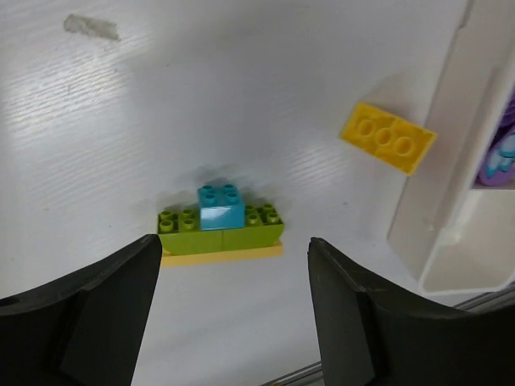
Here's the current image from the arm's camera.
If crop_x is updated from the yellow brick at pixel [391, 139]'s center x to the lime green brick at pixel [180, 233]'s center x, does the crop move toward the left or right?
left
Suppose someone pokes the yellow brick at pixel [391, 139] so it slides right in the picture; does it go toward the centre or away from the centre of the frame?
away from the centre
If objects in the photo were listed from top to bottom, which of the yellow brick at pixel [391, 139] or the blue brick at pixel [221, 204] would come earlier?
the yellow brick
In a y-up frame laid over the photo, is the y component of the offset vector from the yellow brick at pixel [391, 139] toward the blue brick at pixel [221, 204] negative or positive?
negative
